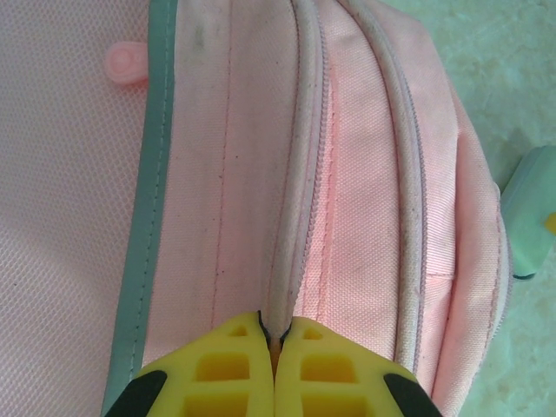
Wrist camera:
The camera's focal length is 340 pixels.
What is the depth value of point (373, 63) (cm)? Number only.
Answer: 12.2
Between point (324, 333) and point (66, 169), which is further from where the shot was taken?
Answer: point (66, 169)
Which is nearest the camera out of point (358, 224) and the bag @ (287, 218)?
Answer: bag @ (287, 218)
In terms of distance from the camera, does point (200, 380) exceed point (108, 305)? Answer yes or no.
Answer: no
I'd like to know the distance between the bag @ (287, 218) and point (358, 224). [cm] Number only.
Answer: 3.5
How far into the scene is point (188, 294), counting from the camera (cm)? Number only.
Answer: 11.6
